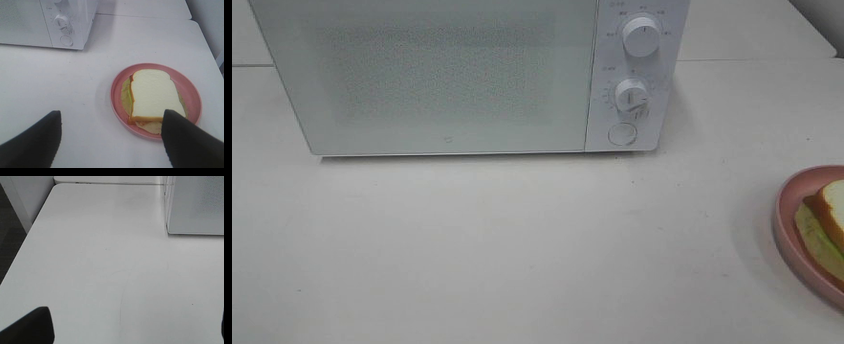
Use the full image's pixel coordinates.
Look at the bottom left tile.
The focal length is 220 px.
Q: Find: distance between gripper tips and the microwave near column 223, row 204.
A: The microwave near column 223, row 204 sits 437 mm from the gripper's fingertips.
